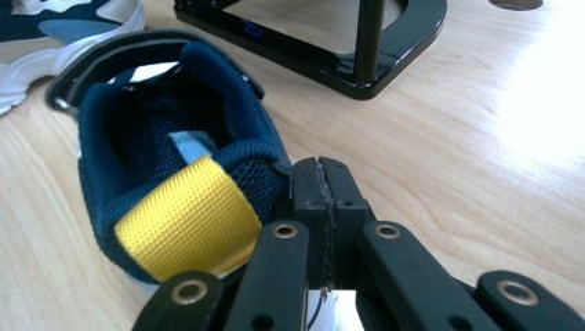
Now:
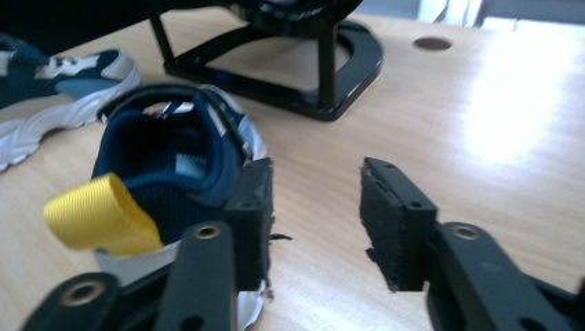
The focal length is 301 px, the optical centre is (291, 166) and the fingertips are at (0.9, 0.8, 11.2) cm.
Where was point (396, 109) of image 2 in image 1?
[454, 91]
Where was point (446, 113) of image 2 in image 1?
[517, 103]
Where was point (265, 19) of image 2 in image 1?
out of view
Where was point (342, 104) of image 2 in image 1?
[384, 76]
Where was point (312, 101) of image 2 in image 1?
[345, 69]
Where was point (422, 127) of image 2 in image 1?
[484, 119]
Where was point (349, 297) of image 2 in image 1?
out of view
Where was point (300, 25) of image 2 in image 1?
out of view
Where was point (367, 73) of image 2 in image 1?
[422, 37]
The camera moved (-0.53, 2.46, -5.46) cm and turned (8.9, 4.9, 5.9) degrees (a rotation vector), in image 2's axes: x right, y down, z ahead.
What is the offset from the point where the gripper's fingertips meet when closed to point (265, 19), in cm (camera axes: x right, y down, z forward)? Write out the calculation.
Match in image 1: out of view, so can't triangulate
Depth by eye ≈ 24.8 cm
Right of the camera = (x − centre x) × depth / focal length = (265 − 291) × 24.8 / 301 = -2.1 cm
Down from the camera = (y − centre y) × depth / focal length = (19 − 166) × 24.8 / 301 = -12.1 cm
Offset = (right, down, depth) − fingertips = (-2.1, -12.1, 24.8) − (0.9, 0.8, 11.2) = (-3.0, -12.9, 13.6) cm
Between the fingers? no
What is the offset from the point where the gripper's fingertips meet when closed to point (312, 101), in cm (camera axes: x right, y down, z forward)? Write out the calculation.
Match in image 1: (345, 69)
Lens distortion: small
Corrected for the turn = (345, 69) rotated by (-8.9, -4.9, -5.9) degrees = (310, 116)
Shift in y = 116 − 101 = 15 px
Pixels from centre = 116 − 166 = -50 px
Depth = (focal length × move down − pixels from centre × move ahead) / shift = (301 × 2.46 − (-50) × (-5.46)) / 15 = (740.46 − 273) / 15 = 467.46 / 15 = 31.2 cm
Right of the camera = (x − centre x) × depth / focal length = (312 − 291) × 31.2 / 301 = 2.2 cm
Down from the camera = (y − centre y) × depth / focal length = (101 − 166) × 31.2 / 301 = -6.7 cm
Offset = (right, down, depth) − fingertips = (2.2, -6.7, 31.2) − (0.9, 0.8, 11.2) = (1.3, -7.5, 20.0) cm
Between the fingers? no
